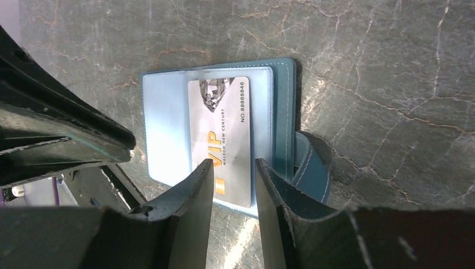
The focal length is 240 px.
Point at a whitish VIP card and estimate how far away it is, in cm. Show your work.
Location: (218, 96)
Edge pixels: (218, 79), (222, 200)
Span in pixels = sqrt((222 - 218)^2 + (200 - 79)^2) = 121 px
Real span ≈ 8.5 cm
Depth = focal length * real span / span in pixels = 240 * 8.5 / 121 = 16.9 cm
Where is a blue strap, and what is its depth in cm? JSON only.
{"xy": [311, 180], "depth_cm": 12.4}
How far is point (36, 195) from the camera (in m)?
0.598
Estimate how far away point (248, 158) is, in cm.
15.3
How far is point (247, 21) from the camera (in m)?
0.152
